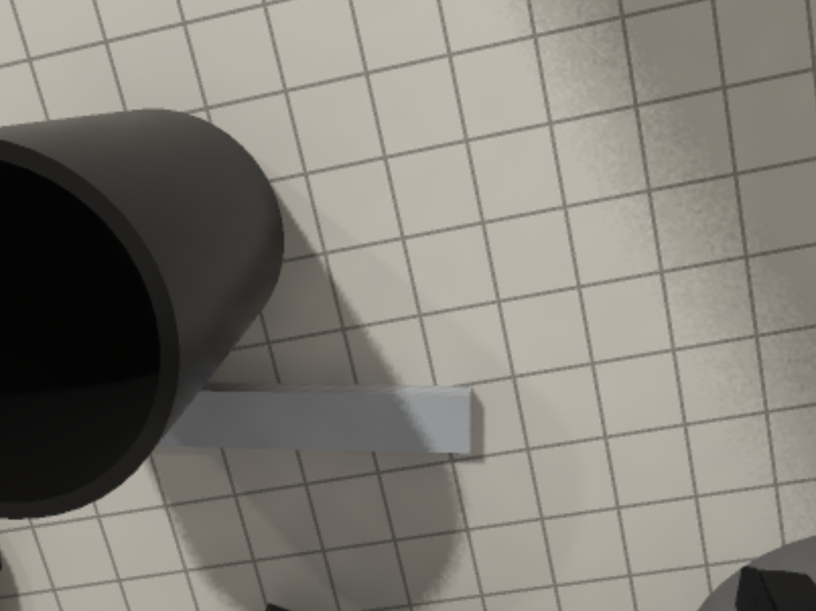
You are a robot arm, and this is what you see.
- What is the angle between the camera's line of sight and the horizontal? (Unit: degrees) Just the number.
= 74
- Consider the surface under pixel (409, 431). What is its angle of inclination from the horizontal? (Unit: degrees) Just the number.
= 0
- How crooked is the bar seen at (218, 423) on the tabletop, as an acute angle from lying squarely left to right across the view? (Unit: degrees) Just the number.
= 1
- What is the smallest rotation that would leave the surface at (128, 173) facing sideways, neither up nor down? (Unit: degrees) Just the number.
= 2
